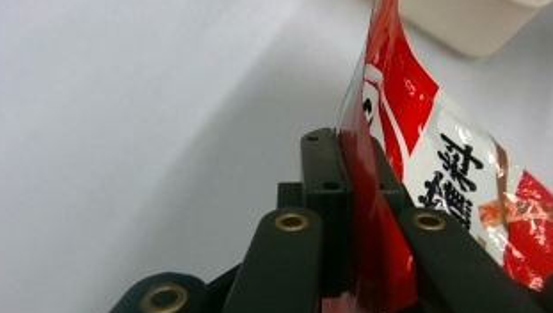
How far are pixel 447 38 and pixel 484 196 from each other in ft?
0.36

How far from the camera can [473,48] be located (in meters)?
0.24

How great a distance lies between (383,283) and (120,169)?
5.09 inches

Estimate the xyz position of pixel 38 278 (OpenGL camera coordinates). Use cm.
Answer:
(-8.4, -4.3, -14.1)

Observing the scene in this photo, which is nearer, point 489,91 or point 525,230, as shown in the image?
point 525,230

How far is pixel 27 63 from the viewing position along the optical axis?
18.5cm

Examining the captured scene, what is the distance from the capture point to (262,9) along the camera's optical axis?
0.23m

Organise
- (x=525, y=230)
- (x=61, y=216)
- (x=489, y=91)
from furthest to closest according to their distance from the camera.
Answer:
(x=489, y=91) > (x=525, y=230) > (x=61, y=216)

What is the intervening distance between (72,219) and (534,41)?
31.8cm

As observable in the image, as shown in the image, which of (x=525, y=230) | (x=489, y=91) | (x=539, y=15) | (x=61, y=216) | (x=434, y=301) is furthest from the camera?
(x=539, y=15)

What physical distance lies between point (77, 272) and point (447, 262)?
13.2 centimetres

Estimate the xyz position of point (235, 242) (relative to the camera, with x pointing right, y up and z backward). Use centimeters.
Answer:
(-1.7, -3.6, -16.0)

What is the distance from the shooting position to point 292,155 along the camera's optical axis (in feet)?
0.61

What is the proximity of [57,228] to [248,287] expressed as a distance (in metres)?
0.12

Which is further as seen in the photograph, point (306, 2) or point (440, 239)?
point (306, 2)

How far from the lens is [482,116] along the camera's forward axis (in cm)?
22.7

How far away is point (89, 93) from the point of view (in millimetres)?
183

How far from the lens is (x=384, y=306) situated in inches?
2.81

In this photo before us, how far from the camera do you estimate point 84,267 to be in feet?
0.48

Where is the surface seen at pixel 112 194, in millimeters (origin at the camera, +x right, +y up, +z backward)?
(-65, -16, -161)

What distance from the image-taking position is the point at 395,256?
7.0 centimetres

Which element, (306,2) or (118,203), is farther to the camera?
(306,2)
